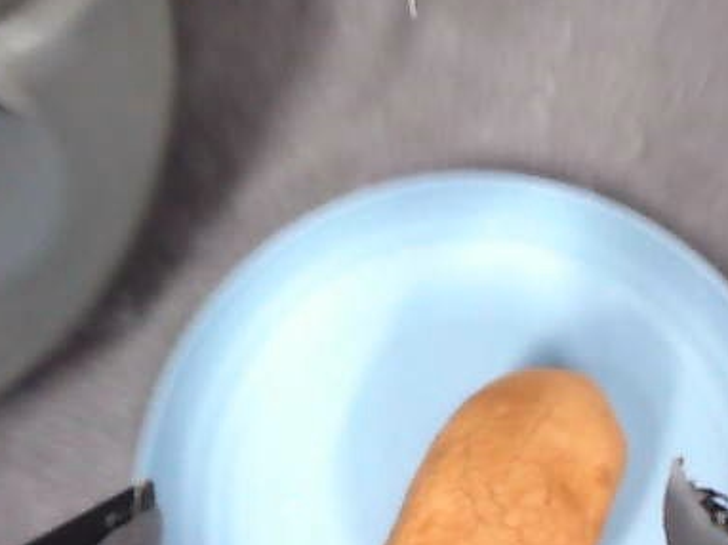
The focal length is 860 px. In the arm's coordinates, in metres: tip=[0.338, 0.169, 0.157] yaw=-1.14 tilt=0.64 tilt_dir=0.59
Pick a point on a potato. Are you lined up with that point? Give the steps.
Potato: pixel (502, 521)
Going straight down, the gripper lands at: (454, 527)
Error right in the image ≈ 0.013 m
Error up in the image ≈ 0.001 m
Image right, in the arm's axes = (cos(yaw), sin(yaw)) = (cos(-1.14), sin(-1.14)) = (0.418, -0.909)
Image up, in the arm's axes = (-sin(yaw), cos(yaw)) = (0.909, 0.418)
Move = error right × image right + error up × image up = 0.013 × (0.418, -0.909) + 0.001 × (0.909, 0.418) = (0.006, -0.011) m
Goal = tip + move = (0.338, 0.169) + (0.006, -0.011) = (0.344, 0.158) m
Length of the move = √(0.006² + (-0.011)²) = 0.013 m
Lined up (within 0.02 m)? 0.013 < 0.02, so yes
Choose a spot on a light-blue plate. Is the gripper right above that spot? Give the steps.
Light-blue plate: pixel (307, 393)
Going straight down, the gripper lands at: (454, 527)
Error right in the image ≈ -0.051 m
Error up in the image ≈ 0.044 m
Image right, in the arm's axes = (cos(yaw), sin(yaw)) = (cos(-1.14), sin(-1.14)) = (0.418, -0.909)
Image up, in the arm's axes = (-sin(yaw), cos(yaw)) = (0.909, 0.418)
Move = error right × image right + error up × image up = -0.051 × (0.418, -0.909) + 0.044 × (0.909, 0.418) = (0.019, 0.065) m
Goal = tip + move = (0.338, 0.169) + (0.019, 0.065) = (0.357, 0.234) m
Length of the move = √(0.019² + 0.065²) = 0.068 m
Lined up (within 0.02 m)? 0.068 ≥ 0.02, so no
